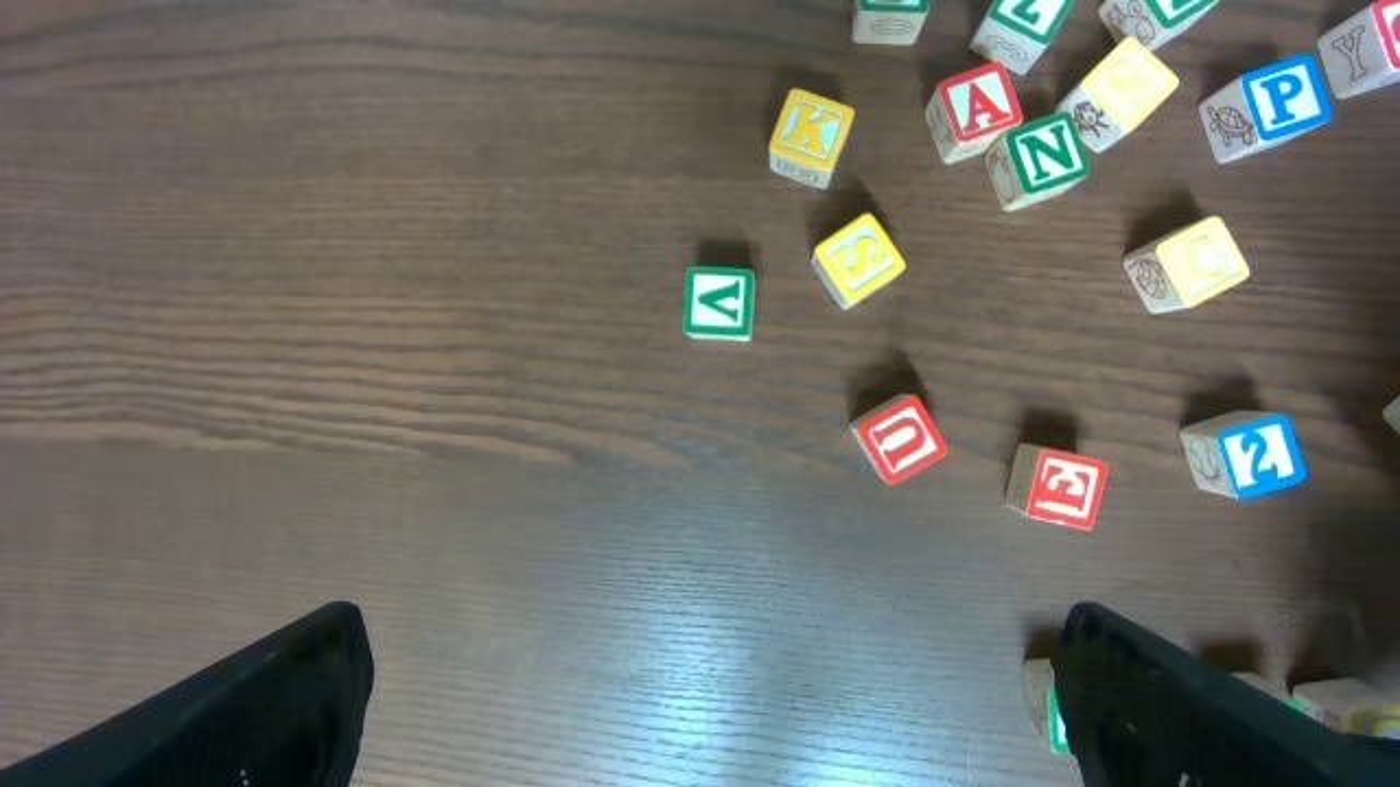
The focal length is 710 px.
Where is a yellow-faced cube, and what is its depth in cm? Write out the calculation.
Pixel: (858, 261)
Edge pixels: (826, 282), (890, 239)
Size in pixels = √((890 - 826)² + (282 - 239)²) = 77 px
Actual size ≈ 3.3 cm
Distance from the camera = focal length × actual size / size in pixels = 710 × 3.3 / 77 = 30.4 cm
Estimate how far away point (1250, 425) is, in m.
0.30
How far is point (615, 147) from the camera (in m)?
0.35
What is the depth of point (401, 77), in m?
0.36
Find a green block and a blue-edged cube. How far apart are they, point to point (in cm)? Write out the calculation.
Green block: pixel (716, 285), depth ≈ 31.8 cm
Blue-edged cube: pixel (1241, 447), depth ≈ 29.8 cm
Offset across the image ≈ 23.3 cm
Depth offset = 31.8 - 29.8 = 2.0 cm
Total distance = √(offset across the image² + depth offset²) = √(23.3² + 2.0²) = 23.4 cm
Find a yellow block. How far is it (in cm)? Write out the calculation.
Pixel: (1129, 84)
Edge pixels: (1105, 108), (1156, 57)
Size in pixels = √((1156 - 1105)² + (108 - 57)²) = 72 px
Actual size ≈ 3.0 cm
Distance from the camera = focal length × actual size / size in pixels = 710 × 3.0 / 72 = 29.6 cm
